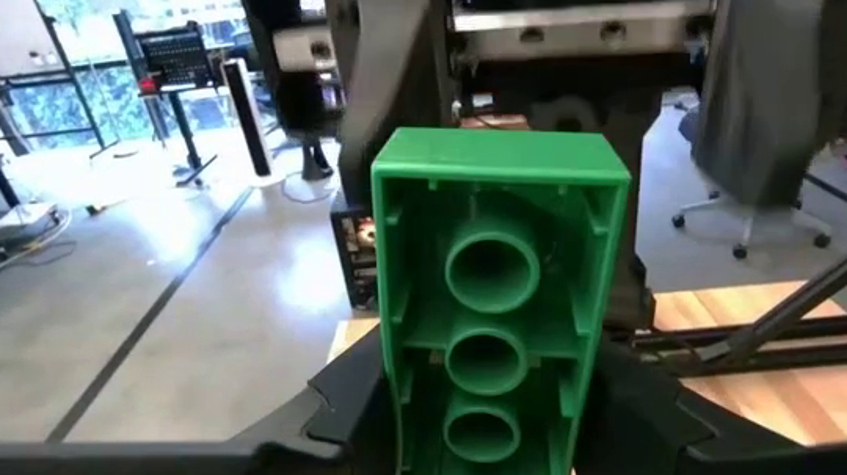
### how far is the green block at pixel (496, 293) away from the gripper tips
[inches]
About 1.5 inches.

